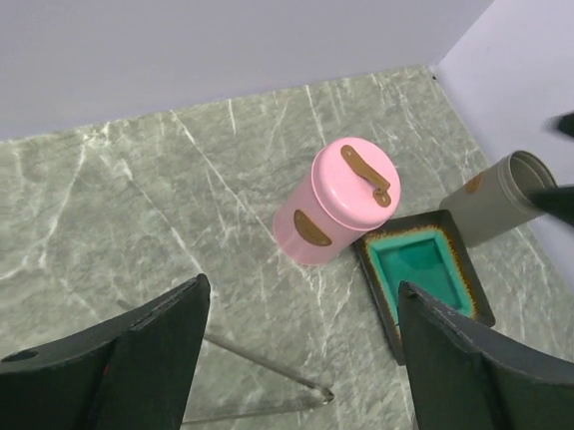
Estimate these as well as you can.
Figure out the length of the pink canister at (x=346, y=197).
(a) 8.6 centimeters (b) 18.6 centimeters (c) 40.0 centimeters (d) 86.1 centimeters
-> (b)
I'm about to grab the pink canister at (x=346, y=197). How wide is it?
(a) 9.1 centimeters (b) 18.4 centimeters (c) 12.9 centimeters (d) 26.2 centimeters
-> (a)
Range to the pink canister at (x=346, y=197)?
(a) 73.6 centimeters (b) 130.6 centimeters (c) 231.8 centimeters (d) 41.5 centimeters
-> (d)
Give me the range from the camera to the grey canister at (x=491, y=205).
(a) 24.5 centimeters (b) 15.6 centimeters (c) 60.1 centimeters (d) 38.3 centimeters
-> (c)
